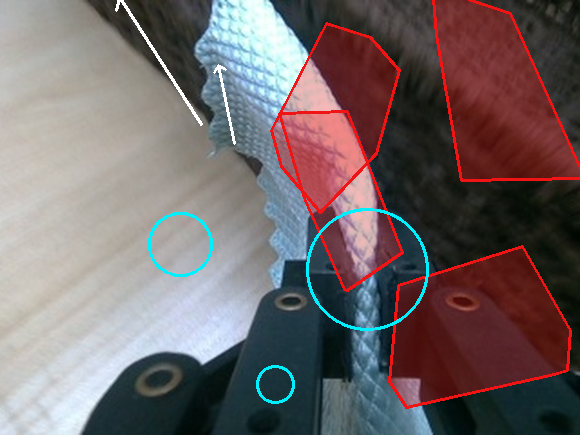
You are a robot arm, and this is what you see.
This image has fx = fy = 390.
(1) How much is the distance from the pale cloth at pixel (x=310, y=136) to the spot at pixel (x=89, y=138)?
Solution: About 16.6cm.
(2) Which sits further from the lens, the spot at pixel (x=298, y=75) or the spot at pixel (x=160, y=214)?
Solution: The spot at pixel (x=160, y=214).
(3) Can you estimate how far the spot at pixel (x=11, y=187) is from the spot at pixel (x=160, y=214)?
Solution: About 7.4cm.
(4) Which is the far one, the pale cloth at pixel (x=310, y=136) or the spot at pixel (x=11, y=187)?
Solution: The spot at pixel (x=11, y=187).
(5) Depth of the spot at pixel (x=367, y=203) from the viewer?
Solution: About 9.1cm.
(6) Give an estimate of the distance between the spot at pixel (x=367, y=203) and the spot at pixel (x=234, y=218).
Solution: About 11.5cm.
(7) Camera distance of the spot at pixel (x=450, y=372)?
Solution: About 6.2cm.
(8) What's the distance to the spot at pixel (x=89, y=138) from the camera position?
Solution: About 21.5cm.
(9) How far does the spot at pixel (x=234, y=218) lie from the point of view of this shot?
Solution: About 19.7cm.
